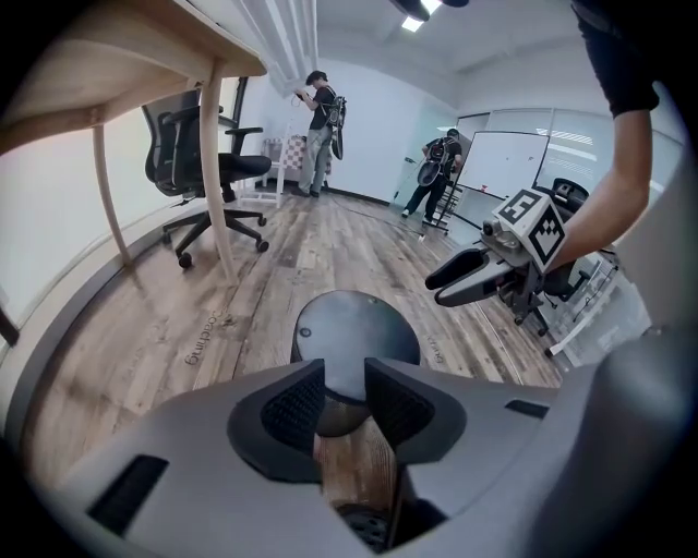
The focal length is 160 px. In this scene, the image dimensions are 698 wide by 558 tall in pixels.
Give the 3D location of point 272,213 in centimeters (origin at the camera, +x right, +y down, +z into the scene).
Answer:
(-67.6, -61.0, 138.1)

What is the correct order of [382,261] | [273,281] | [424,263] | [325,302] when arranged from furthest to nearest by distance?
[424,263] > [382,261] > [273,281] > [325,302]

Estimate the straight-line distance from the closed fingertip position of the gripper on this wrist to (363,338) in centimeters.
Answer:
11.4

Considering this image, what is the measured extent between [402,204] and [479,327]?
3.349m

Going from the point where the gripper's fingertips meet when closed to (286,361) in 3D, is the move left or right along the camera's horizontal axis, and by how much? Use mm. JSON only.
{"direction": "left", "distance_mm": 172}

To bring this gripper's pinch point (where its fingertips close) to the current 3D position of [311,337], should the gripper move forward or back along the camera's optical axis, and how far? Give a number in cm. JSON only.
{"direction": "forward", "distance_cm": 9.2}

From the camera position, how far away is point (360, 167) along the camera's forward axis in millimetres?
2856

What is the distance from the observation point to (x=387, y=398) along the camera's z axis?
0.250ft

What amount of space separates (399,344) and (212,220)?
0.586m

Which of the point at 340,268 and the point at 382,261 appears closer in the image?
the point at 340,268

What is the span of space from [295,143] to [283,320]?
2.410 m

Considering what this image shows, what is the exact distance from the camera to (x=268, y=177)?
8.653 feet

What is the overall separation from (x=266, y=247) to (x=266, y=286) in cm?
30.1

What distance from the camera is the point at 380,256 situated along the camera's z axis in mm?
1127

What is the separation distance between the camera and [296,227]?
1.219 m

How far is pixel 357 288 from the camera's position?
76.5cm

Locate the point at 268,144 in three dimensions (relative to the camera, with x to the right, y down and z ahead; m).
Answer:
(-1.162, -2.049, 1.942)

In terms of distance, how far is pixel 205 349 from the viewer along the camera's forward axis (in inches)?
14.18

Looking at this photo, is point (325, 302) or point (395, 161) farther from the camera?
point (395, 161)

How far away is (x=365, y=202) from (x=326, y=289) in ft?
9.830

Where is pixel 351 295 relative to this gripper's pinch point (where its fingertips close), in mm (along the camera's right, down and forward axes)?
(3, -24, 173)

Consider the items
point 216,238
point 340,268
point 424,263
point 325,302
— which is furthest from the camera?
point 424,263

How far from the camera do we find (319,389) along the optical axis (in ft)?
0.303

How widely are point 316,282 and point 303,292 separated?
91 millimetres

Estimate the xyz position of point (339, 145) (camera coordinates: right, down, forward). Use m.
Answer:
(-0.082, -1.898, 1.950)

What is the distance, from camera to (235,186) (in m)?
1.398

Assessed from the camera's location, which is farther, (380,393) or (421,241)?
(421,241)
